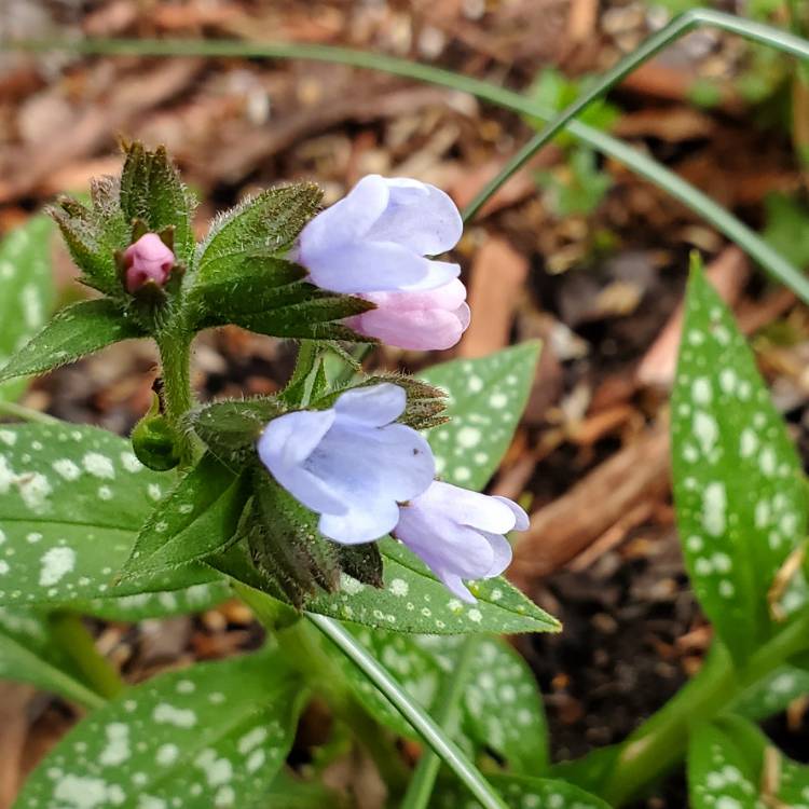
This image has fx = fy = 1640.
in the picture how much farther away the green leaf near column 429, row 602 is than the flower cluster near column 361, row 421
Answer:
0.8 inches
Tell me which of point column 170, row 694 and the flower bell near column 351, row 461 is more distant from the lens.
Answer:
Point column 170, row 694
Assess if the green stem near column 325, row 681 is at a larger distance from the camera than point column 664, row 553. (Y/N)
Answer:
N
Camera-wise, point column 4, row 434 or point column 553, row 430, which is closer?
Answer:
Point column 4, row 434
In three-dimensional space, how far apart are the green stem near column 325, row 681 and the flower bell near column 351, row 461?
Answer:
2.0 inches
